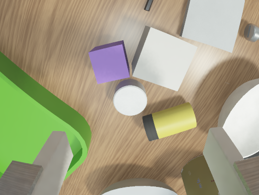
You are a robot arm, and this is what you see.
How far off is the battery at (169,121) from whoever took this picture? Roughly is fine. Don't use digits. eighteen centimetres
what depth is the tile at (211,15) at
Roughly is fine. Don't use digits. fifteen centimetres
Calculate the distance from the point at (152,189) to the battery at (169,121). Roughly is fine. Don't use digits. eighteen centimetres
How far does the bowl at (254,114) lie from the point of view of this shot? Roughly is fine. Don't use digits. twenty-one centimetres
